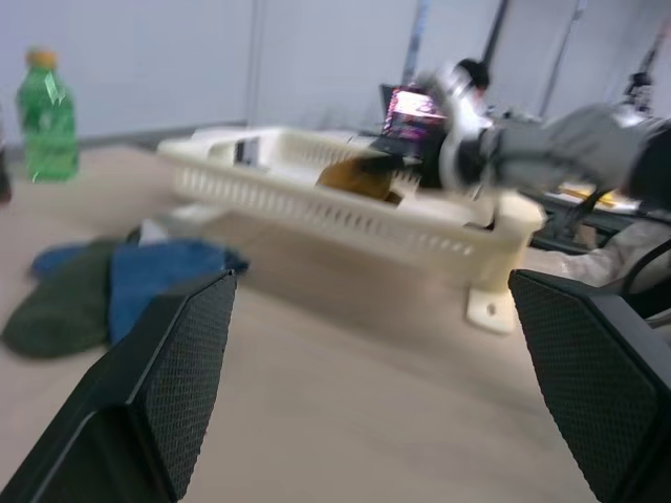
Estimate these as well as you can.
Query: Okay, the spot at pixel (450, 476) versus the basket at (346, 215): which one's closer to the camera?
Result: spot at pixel (450, 476)
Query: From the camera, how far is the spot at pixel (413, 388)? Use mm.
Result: 286
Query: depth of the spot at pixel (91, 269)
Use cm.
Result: 31.6
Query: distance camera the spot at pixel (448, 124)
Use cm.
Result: 37.5
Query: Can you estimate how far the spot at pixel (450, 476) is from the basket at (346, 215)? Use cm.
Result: 19.5
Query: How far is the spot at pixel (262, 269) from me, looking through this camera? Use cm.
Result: 40.4
